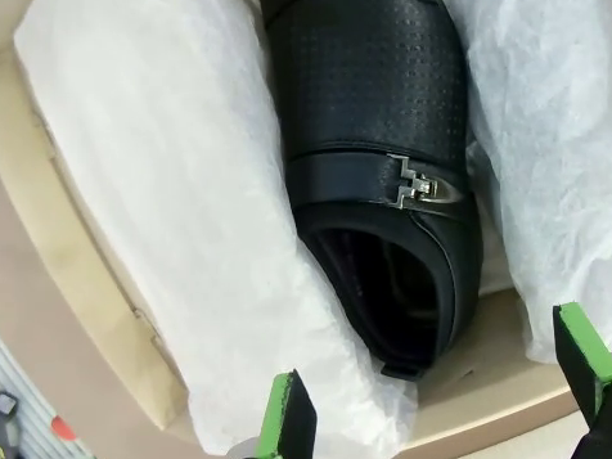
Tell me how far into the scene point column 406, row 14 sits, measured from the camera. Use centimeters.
18.8 centimeters
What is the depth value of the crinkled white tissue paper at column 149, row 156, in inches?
9.0 inches
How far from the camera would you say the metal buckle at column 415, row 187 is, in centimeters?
20.1 centimeters
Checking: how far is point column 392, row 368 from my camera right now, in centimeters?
24.0 centimeters
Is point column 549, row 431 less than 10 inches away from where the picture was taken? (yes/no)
No
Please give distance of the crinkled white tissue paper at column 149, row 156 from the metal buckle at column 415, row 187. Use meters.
0.133 meters
